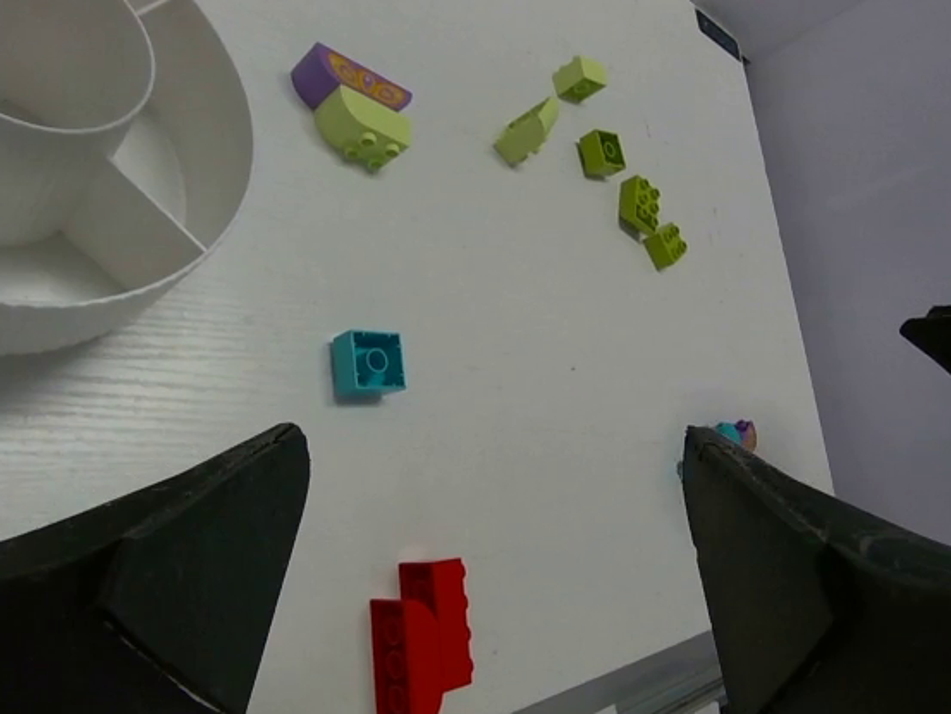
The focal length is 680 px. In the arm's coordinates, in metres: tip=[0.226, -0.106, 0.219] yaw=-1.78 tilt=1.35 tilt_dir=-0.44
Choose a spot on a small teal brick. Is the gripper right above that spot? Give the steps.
Small teal brick: at (368, 363)
Going straight down, the gripper lands at: (156, 525)
Gap right in the picture ≈ 0.082 m
Gap up in the picture ≈ 0.090 m
Picture right, in the arm's axes = (cos(yaw), sin(yaw)) = (cos(-1.78), sin(-1.78)) = (-0.208, -0.978)
Picture up, in the arm's axes = (-sin(yaw), cos(yaw)) = (0.978, -0.208)
Move = gap right × picture right + gap up × picture up = 0.082 × (-0.208, -0.978) + 0.090 × (0.978, -0.208) = (0.071, -0.099) m
Goal = tip + move = (0.226, -0.106) + (0.071, -0.099) = (0.297, -0.205) m
Distance to move = √(0.071² + (-0.099)²) = 0.122 m
Lined up (within 0.02 m)? 0.122 ≥ 0.02, so no
